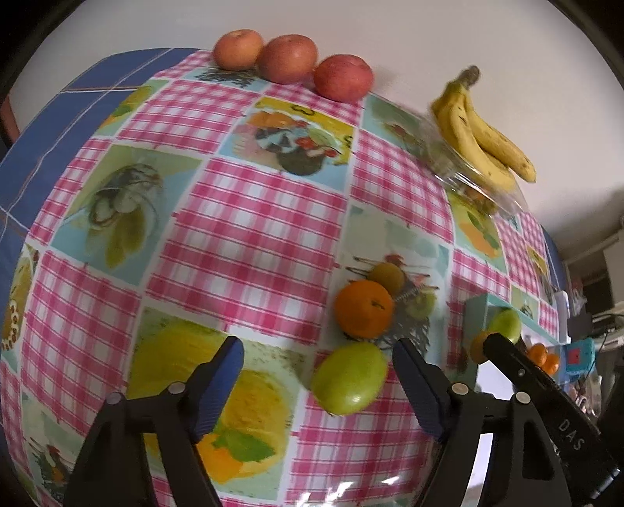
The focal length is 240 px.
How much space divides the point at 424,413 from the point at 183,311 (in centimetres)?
14.3

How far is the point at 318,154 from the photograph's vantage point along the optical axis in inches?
8.01

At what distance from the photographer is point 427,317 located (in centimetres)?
19.1

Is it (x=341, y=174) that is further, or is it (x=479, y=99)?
(x=479, y=99)

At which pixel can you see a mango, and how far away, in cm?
(348, 378), 12.1 cm

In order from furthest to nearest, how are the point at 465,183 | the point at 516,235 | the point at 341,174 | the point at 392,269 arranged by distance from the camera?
the point at 516,235 → the point at 465,183 → the point at 341,174 → the point at 392,269

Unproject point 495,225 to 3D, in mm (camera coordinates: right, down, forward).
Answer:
(272, -74, 282)

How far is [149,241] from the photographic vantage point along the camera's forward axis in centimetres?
13.9

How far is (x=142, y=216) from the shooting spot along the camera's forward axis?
0.463 ft

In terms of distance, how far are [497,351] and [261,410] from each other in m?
0.153

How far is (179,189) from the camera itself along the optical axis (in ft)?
0.511

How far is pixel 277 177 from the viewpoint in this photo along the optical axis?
183 millimetres

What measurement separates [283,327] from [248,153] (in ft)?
0.483

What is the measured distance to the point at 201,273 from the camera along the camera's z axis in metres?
0.146

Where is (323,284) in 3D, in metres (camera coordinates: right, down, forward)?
(0.005, 0.008, 0.170)

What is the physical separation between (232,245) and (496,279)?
0.290 meters

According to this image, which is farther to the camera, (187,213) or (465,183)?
(465,183)

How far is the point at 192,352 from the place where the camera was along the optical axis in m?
0.129
